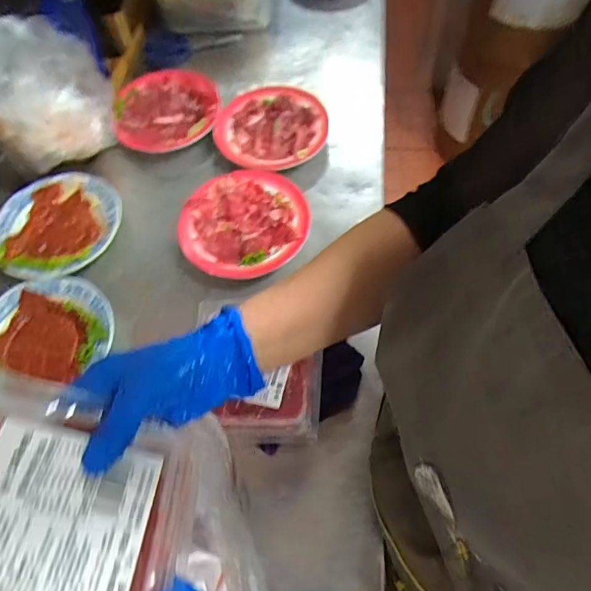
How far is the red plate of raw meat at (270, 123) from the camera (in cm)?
74.3
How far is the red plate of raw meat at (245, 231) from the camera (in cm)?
64.8
